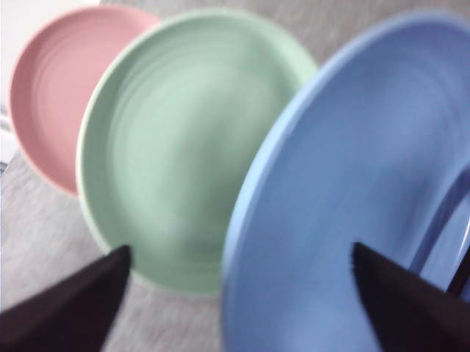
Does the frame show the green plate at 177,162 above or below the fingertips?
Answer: The green plate at 177,162 appears above the fingertips in the frame.
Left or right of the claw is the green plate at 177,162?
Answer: Left, I think.
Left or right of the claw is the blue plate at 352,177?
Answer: Right, I think.
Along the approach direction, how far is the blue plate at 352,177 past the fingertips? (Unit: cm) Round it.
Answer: 4 cm forward.
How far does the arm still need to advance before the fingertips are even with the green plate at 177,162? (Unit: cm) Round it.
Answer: 12 cm or so.
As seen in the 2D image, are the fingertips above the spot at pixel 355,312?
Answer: Yes.
